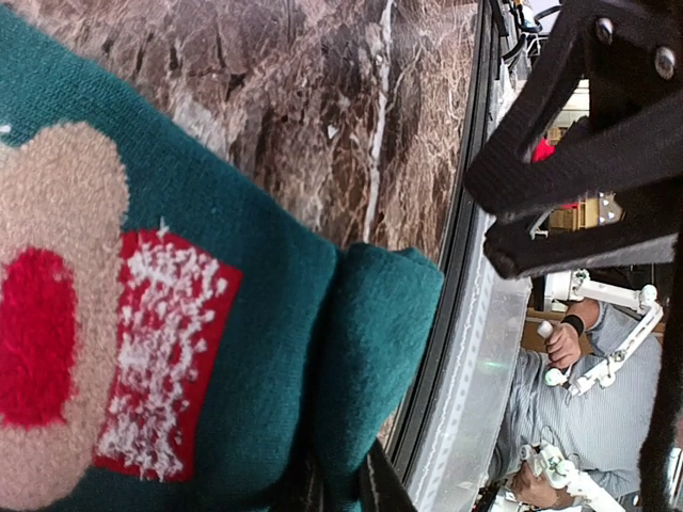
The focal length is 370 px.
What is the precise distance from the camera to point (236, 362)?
0.214 ft

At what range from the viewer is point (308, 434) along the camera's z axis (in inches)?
3.06

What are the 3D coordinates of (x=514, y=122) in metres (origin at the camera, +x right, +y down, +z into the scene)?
(0.046, -0.034, 0.081)

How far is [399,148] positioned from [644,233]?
0.292 ft

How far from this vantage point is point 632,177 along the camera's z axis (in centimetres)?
6.0

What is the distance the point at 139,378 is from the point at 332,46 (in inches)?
3.67

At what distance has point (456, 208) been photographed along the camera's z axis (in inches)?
7.44

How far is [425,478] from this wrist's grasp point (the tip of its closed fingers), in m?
0.14

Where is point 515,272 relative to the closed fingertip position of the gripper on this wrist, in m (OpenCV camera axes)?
(0.052, -0.047, 0.008)

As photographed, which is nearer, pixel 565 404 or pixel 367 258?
pixel 367 258

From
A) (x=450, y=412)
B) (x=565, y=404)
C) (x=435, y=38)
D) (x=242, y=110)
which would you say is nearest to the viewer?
(x=242, y=110)

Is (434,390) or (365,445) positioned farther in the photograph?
(434,390)

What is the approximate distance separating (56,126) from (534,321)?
3.489 feet

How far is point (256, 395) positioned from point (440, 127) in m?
0.15

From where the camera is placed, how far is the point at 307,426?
0.08 metres

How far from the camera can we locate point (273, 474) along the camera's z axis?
0.228 feet

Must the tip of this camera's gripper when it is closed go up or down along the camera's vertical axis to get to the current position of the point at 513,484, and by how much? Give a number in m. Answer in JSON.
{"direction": "down", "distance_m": 0.515}

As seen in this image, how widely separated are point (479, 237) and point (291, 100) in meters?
0.18

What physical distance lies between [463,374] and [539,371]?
0.80 meters

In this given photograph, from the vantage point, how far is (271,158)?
0.08 m

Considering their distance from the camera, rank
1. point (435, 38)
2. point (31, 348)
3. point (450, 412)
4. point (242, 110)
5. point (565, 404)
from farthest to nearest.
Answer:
point (565, 404)
point (450, 412)
point (435, 38)
point (242, 110)
point (31, 348)

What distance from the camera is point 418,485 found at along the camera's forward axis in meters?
0.18

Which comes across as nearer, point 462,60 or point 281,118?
point 281,118

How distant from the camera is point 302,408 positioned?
0.08m

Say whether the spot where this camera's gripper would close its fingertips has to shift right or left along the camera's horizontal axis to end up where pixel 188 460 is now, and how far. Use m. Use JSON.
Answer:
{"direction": "left", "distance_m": 0.029}

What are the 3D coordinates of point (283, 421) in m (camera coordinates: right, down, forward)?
(-0.010, 0.035, 0.072)

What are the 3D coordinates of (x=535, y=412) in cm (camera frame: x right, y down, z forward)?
(52.8, 40.4, 79.9)
